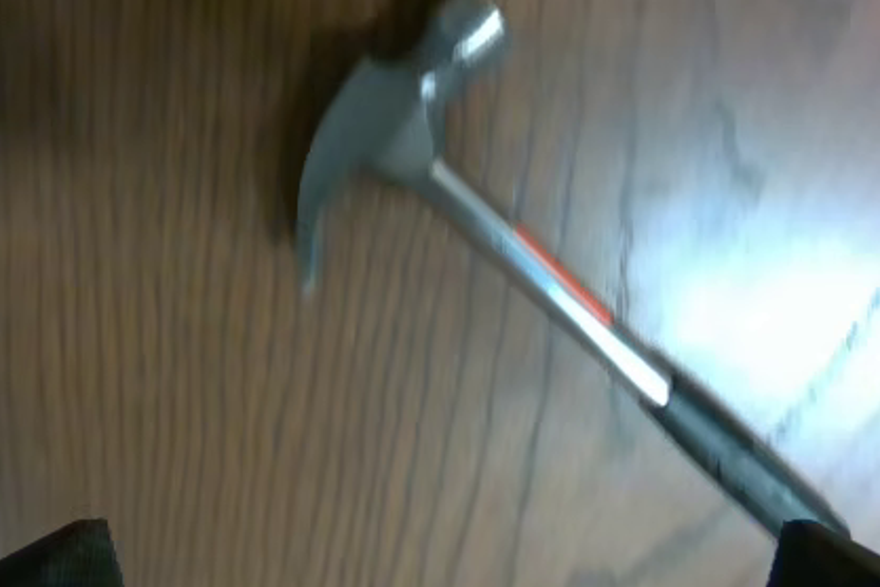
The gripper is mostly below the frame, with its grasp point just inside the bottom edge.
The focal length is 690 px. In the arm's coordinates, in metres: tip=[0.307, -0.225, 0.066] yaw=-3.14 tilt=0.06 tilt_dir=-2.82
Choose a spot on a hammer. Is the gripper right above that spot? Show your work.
Hammer: at (551, 290)
Spot straight below the gripper: (422, 340)
Offset right in the picture ~ 0.030 m
Offset up in the picture ~ 0.014 m
Picture right, in the arm's axes = (cos(yaw), sin(yaw)) = (cos(-3.14), sin(-3.14)) = (-1.000, -0.002)
Picture up, in the arm's axes = (-sin(yaw), cos(yaw)) = (0.002, -1.000)
Move = offset right * picture right + offset up * picture up = 0.030 * (-1.000, -0.002) + 0.014 * (0.002, -1.000) = (-0.030, -0.014) m
Goal = tip + move = (0.307, -0.225) + (-0.030, -0.014) = (0.277, -0.239) m
Distance to move = sqrt((-0.030)**2 + (-0.014)**2) = 0.033 m
Lined up (within 0.02 m)? 0.033 >= 0.02, so no
